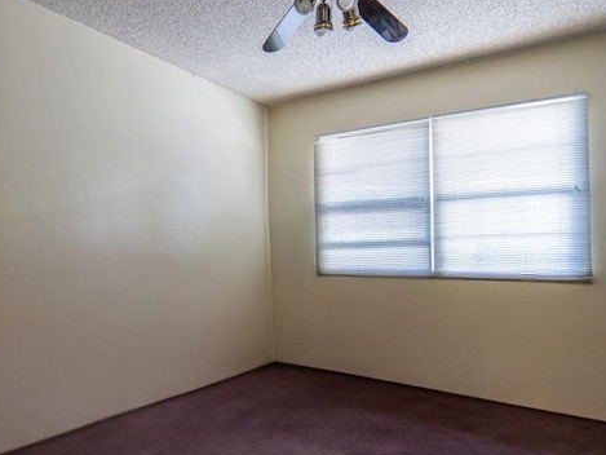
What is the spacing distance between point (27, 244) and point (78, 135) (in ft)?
2.45

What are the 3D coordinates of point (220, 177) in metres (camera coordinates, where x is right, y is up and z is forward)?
(-0.72, 0.43, 3.71)

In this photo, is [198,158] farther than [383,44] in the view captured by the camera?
Yes

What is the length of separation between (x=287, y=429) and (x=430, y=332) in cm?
137

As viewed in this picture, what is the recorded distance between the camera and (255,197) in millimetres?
4101

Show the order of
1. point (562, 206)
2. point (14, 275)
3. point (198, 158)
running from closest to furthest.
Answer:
point (14, 275), point (562, 206), point (198, 158)

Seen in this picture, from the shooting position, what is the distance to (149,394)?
9.99 feet

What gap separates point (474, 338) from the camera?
10.5 ft

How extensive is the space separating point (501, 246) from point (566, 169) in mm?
644

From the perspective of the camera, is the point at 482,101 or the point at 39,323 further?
the point at 482,101

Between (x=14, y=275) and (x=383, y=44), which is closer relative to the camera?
(x=14, y=275)

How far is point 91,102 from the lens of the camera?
276cm

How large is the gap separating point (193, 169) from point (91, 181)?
88cm

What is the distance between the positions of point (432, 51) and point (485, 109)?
572mm

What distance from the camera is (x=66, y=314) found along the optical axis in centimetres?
258

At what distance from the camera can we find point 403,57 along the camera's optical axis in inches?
125

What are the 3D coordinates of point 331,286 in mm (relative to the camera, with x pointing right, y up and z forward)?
(253, -530, 3900)

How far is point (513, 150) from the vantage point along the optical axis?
3066mm

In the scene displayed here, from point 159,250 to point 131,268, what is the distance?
0.27 metres

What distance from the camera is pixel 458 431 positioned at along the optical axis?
2652 millimetres

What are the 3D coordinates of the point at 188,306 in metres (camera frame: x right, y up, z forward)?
(-0.90, -0.62, 3.36)

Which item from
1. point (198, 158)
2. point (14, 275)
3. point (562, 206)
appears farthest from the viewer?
point (198, 158)

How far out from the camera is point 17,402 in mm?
2336
